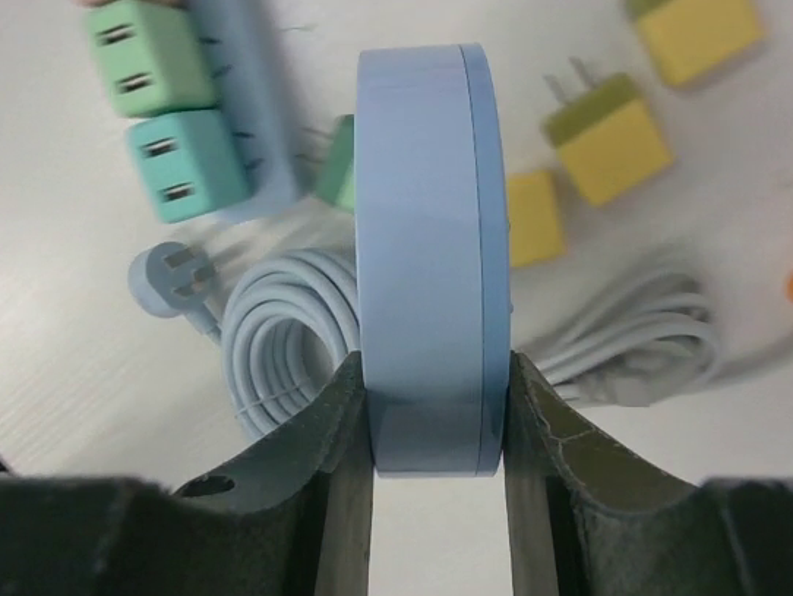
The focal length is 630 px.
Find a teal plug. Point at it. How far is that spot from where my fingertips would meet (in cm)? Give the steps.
Where the fingertips would meet: pixel (440, 363), depth ≈ 15.0 cm
Teal plug: pixel (180, 144), depth ≈ 24.2 cm
Ahead = object depth - fingertip depth = 24.2 - 15.0 = 9.2 cm
Right of the fingertips ≈ -10.1 cm
Down from the fingertips ≈ -7.3 cm
Straight-line distance = √(ahead² + right² + down²) = √(9.2² + (-10.1)² + (-7.3)²) = 15.5 cm
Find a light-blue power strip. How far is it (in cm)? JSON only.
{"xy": [224, 3], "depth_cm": 27.1}
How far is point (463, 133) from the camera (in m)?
0.12
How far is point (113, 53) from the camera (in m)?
0.24
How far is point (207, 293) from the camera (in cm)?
32.2
